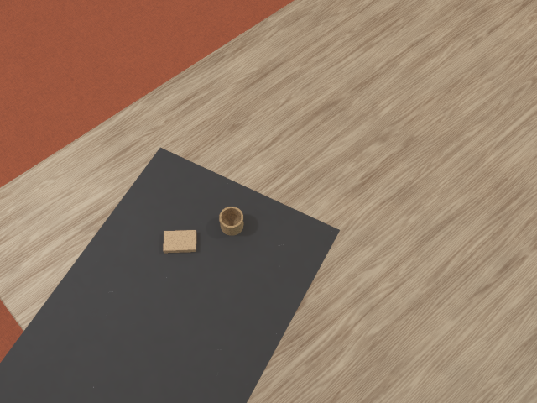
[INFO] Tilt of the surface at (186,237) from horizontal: 0°
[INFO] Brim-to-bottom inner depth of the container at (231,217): 2.6 centimeters
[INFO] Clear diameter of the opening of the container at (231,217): 3.4 centimeters
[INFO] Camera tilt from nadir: 30°
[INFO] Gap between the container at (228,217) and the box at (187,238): 4.1 centimeters
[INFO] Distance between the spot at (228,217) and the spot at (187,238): 8.0 centimeters
